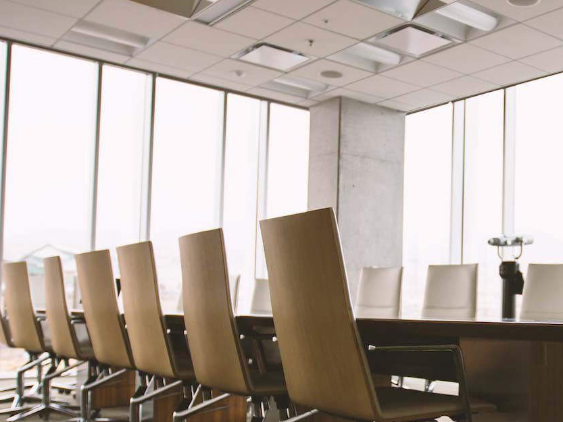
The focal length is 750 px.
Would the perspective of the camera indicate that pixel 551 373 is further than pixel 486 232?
No

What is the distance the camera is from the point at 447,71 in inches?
311

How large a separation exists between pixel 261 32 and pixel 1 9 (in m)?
2.23

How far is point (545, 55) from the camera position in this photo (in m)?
7.14

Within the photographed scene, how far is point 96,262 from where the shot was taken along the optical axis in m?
4.06

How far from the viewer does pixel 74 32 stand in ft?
26.6

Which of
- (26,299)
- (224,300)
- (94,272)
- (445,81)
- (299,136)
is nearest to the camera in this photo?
(224,300)

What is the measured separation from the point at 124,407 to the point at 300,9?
3.57 metres

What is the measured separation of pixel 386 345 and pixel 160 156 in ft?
23.5

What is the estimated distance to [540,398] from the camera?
91.5 inches

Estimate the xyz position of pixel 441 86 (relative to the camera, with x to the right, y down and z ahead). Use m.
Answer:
(1.82, -1.43, 8.51)

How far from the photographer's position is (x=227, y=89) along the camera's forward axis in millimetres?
9548

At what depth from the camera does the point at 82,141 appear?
8997mm

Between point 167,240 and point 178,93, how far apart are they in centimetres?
173

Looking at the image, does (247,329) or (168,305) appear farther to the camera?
(168,305)

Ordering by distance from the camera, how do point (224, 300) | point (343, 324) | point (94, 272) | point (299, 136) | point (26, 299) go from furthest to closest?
point (299, 136) → point (26, 299) → point (94, 272) → point (224, 300) → point (343, 324)

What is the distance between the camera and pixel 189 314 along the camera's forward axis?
3224 mm

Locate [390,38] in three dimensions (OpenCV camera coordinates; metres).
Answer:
(1.06, -1.65, 7.20)

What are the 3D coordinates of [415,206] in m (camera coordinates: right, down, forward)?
(1.73, -0.06, 9.66)

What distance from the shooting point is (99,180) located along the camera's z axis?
29.3 ft

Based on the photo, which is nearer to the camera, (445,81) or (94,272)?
(94,272)

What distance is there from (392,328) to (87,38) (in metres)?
6.67

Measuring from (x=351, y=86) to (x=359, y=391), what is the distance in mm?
7005
